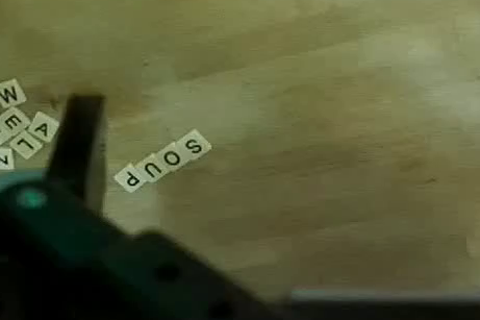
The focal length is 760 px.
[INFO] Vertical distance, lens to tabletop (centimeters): 44.7
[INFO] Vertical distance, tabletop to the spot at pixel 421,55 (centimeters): 0.0
